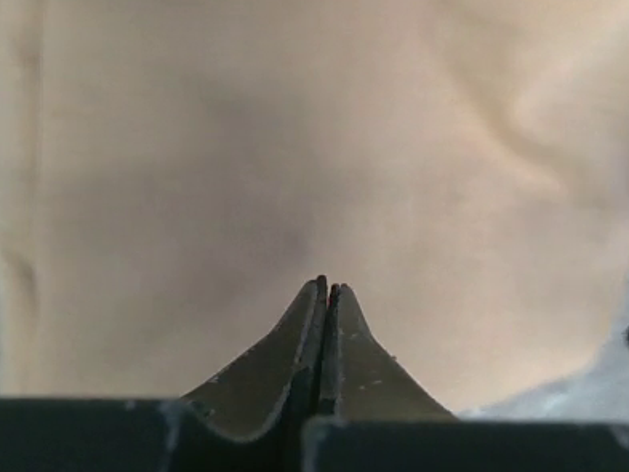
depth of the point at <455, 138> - 8.5 in.
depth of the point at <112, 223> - 6.7 in.
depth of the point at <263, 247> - 7.6 in.
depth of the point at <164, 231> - 6.9 in.
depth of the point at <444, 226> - 9.0 in.
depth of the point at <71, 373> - 7.0 in.
